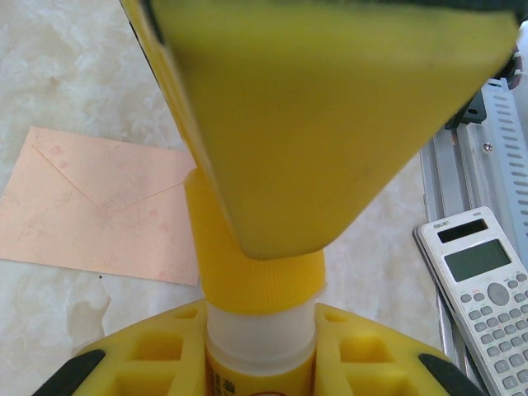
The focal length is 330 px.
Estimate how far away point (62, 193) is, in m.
0.258
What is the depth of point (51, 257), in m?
0.240
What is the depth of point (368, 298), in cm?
26.6
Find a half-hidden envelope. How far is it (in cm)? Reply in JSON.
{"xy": [92, 204], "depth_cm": 25.8}
